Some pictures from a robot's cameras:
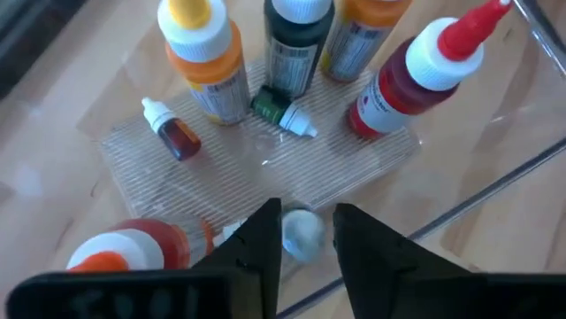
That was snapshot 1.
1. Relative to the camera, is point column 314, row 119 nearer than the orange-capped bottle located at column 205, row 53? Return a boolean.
False
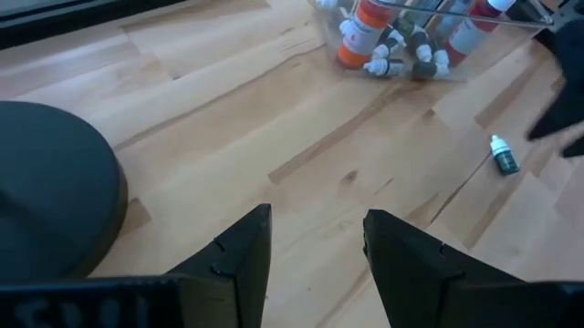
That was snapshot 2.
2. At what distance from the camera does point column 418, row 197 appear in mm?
296
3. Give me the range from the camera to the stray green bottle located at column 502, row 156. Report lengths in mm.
336
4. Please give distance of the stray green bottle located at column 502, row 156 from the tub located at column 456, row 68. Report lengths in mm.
132
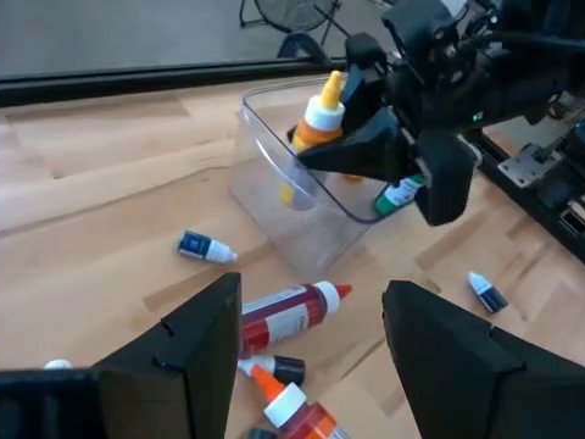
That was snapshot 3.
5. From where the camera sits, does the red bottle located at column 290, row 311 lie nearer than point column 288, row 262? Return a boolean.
True
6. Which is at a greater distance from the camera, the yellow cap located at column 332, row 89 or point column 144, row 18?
point column 144, row 18
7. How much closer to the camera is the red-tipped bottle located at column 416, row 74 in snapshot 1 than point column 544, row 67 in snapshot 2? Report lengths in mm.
345
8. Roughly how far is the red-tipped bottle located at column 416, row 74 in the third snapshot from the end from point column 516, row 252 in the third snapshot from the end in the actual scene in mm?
170
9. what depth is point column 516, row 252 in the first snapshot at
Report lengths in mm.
205
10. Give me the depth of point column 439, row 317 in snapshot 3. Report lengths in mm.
80
